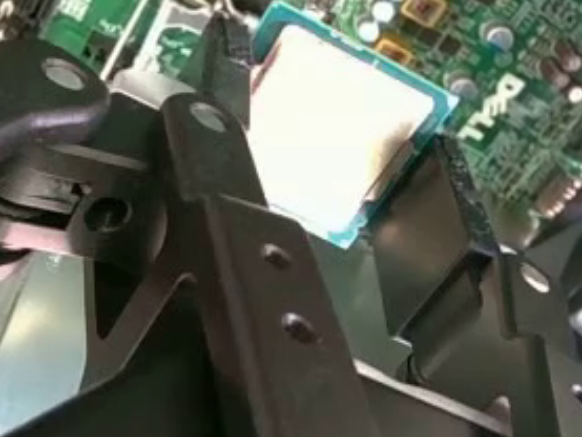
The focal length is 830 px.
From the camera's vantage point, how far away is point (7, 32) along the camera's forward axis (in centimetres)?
23.9

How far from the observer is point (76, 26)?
0.819ft

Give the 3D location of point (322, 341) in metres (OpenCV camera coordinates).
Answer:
(0.003, 0.012, 0.081)

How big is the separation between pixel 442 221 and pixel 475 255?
0.49 inches

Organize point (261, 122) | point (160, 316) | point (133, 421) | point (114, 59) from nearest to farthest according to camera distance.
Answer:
point (133, 421) → point (160, 316) → point (261, 122) → point (114, 59)

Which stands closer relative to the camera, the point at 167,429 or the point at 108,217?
the point at 167,429

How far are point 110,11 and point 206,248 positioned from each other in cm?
18.0

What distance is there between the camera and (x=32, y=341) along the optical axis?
0.32m

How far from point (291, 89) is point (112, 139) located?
4.5cm

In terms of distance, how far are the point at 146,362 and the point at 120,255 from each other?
0.03 m

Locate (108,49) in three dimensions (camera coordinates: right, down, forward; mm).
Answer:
(-57, -52, 254)

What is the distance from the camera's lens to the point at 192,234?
9.0 centimetres

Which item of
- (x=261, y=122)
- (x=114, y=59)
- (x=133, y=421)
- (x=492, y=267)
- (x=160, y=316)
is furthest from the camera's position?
(x=114, y=59)

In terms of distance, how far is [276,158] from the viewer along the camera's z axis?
5.89 inches

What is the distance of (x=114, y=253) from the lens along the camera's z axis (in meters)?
0.11

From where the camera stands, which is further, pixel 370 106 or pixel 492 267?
pixel 370 106

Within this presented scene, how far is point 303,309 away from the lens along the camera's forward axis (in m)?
0.08

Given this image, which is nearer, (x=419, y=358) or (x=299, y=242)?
(x=299, y=242)

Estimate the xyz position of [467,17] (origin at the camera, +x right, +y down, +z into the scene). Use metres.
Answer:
(0.053, -0.060, 0.249)

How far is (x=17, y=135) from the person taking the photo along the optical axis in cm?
9.2

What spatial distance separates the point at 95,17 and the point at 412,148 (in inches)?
5.34

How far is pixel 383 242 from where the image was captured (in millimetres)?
153
